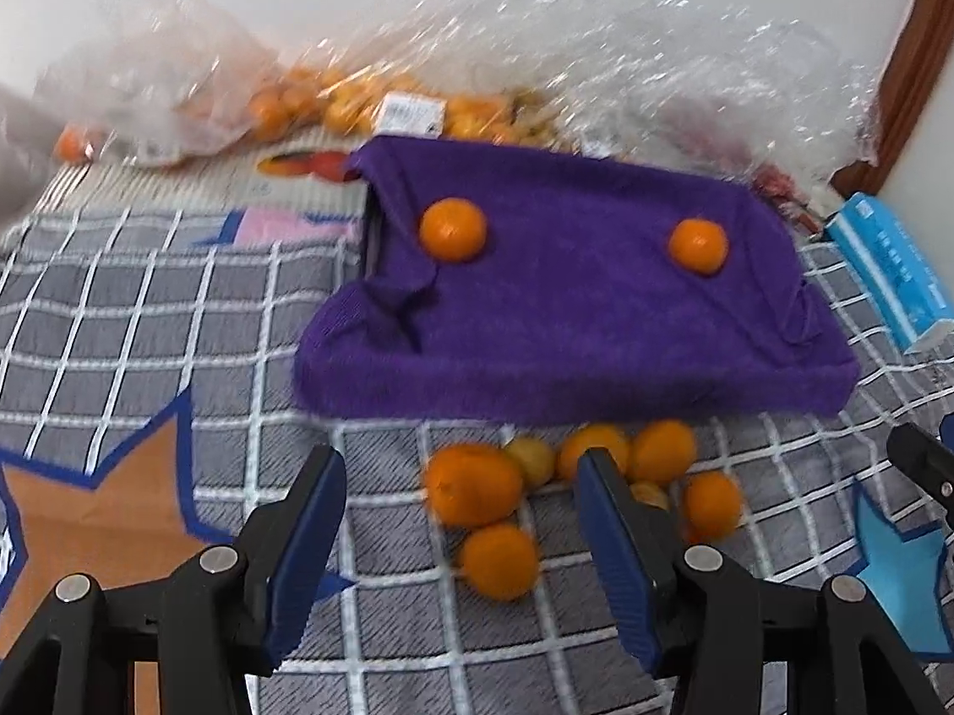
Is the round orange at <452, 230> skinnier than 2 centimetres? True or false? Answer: False.
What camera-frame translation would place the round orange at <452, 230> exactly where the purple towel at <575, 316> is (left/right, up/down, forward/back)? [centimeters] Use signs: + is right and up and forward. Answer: 7.4, -5.1, 0.4
